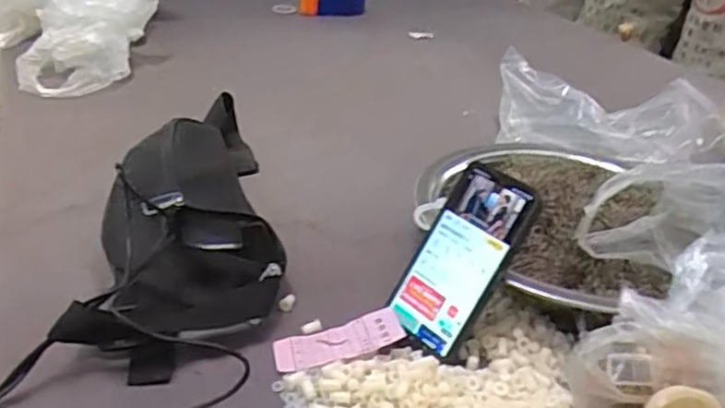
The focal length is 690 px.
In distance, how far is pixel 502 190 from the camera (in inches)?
21.64

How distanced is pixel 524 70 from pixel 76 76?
66.4 cm

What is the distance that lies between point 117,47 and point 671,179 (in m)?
0.81

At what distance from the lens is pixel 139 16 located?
1078mm

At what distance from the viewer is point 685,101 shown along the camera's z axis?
94.9cm

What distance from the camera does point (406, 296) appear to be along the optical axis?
0.57m

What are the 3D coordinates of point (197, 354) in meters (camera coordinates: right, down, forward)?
(-0.130, 0.118, 0.540)

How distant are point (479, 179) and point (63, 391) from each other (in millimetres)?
361

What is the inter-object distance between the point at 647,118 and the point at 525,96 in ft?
0.59

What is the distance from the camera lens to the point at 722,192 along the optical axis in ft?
1.94

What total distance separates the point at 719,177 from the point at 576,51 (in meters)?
0.97

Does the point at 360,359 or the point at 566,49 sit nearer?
the point at 360,359

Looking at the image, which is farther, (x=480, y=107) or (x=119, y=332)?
(x=480, y=107)

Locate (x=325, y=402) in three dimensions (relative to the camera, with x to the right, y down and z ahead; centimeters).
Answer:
(-2.7, 14.4, 49.8)

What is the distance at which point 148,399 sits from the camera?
50.4 cm

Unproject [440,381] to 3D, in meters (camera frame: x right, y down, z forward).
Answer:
(0.057, 0.130, 0.503)

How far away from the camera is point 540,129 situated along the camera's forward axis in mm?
919

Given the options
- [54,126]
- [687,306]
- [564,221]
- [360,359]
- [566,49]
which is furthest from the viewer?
[566,49]

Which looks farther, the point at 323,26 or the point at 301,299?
the point at 323,26

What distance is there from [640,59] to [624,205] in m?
0.90

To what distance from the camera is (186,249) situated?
0.58 m

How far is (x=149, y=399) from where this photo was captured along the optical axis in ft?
1.66

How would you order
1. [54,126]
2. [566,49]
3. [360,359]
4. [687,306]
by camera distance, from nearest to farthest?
1. [687,306]
2. [360,359]
3. [54,126]
4. [566,49]
